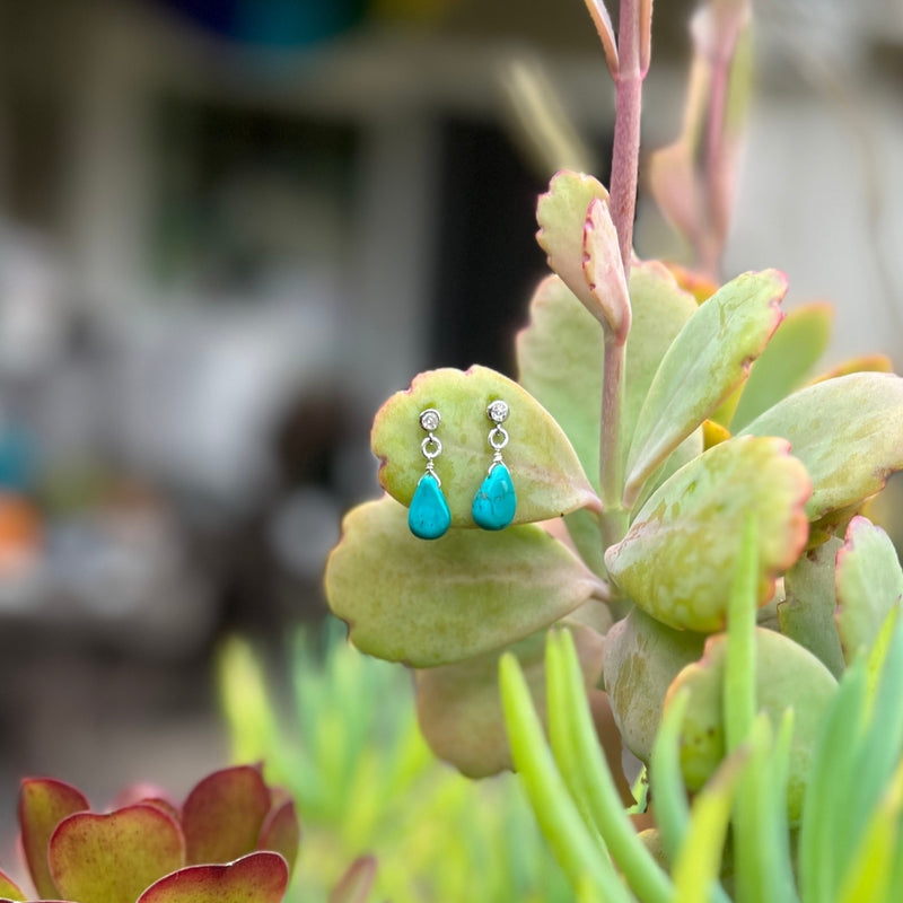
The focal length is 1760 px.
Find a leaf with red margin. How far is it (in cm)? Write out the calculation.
Location: (711, 531)
Endpoints: (634, 601), (795, 458)
Size in pixels = √((795 − 634)² + (601 − 458)²) = 215 px
Real size ≈ 3.9 cm
Depth = focal length × real size / size in pixels = 1760 × 3.9 / 215 = 31.9 cm
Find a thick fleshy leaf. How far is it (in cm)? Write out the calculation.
Location: (448, 586)
Endpoints: (326, 584), (599, 590)
Size in pixels = √((599 − 326)² + (590 − 584)²) = 273 px
Real size ≈ 5.8 cm
Depth = focal length × real size / size in pixels = 1760 × 5.8 / 273 = 37.4 cm
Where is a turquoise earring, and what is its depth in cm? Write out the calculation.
Location: (429, 487)
Endpoints: (428, 538), (431, 408)
Size in pixels = √((431 − 428)² + (538 − 408)²) = 130 px
Real size ≈ 2.6 cm
Depth = focal length × real size / size in pixels = 1760 × 2.6 / 130 = 35.2 cm
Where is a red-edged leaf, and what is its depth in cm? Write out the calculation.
Location: (225, 815)
Endpoints: (191, 865), (256, 766)
Size in pixels = √((256 − 191)² + (865 − 766)²) = 118 px
Real size ≈ 2.5 cm
Depth = focal length × real size / size in pixels = 1760 × 2.5 / 118 = 37.3 cm
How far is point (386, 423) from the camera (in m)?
0.343
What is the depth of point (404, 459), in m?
0.346
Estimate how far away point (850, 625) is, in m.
0.319
